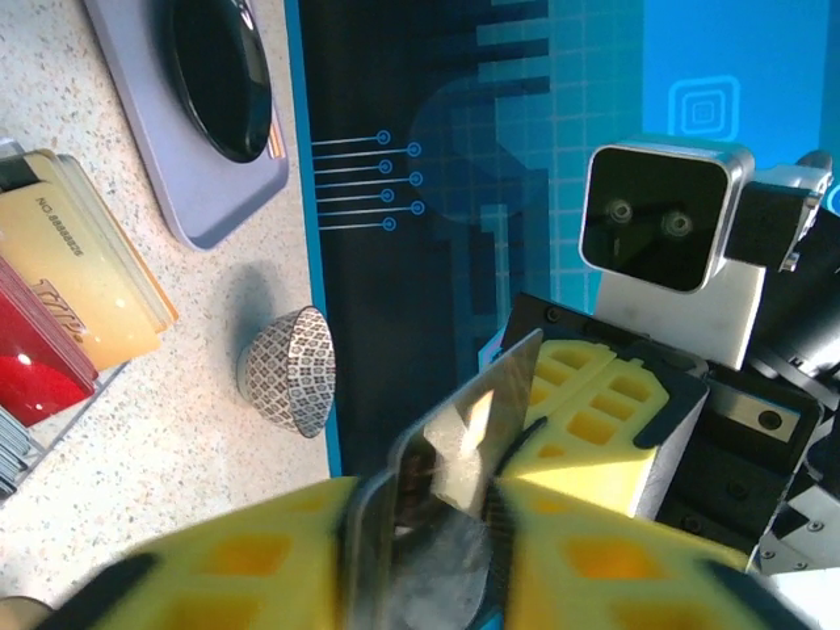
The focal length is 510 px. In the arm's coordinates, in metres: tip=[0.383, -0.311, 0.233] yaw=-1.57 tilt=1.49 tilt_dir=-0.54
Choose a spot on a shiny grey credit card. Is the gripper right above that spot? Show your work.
Shiny grey credit card: at (488, 418)
Spot straight below the gripper: (426, 501)
Error right in the picture ≈ 0.004 m
Error up in the picture ≈ 0.017 m
Picture right, in the arm's axes = (cos(yaw), sin(yaw)) = (cos(-1.57), sin(-1.57)) = (0.001, -1.000)
Picture up, in the arm's axes = (-sin(yaw), cos(yaw)) = (1.000, 0.001)
Move = error right * picture right + error up * picture up = 0.004 * (0.001, -1.000) + 0.017 * (1.000, 0.001) = (0.017, -0.004) m
Goal = tip + move = (0.383, -0.311) + (0.017, -0.004) = (0.400, -0.315) m
Distance to move = sqrt(0.017^2 + (-0.004)^2) = 0.017 m
Lined up (within 0.02 m)? 0.017 < 0.02, so yes
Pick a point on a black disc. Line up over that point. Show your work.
Black disc: at (210, 105)
Spot straight below the gripper: (426, 501)
Error right in the picture ≈ 0.121 m, after correcting for the viewing angle (in raw pixels, the point is left of the landing spot)
Error up in the picture ≈ 0.318 m
Picture right, in the arm's axes = (cos(yaw), sin(yaw)) = (cos(-1.57), sin(-1.57)) = (0.001, -1.000)
Picture up, in the arm's axes = (-sin(yaw), cos(yaw)) = (1.000, 0.001)
Move = error right * picture right + error up * picture up = 0.121 * (0.001, -1.000) + 0.318 * (1.000, 0.001) = (0.318, -0.121) m
Goal = tip + move = (0.383, -0.311) + (0.318, -0.121) = (0.701, -0.432) m
Distance to move = sqrt(0.318^2 + (-0.121)^2) = 0.340 m
Lined up before moving (within 0.02 m)? 0.340 >= 0.02, so no
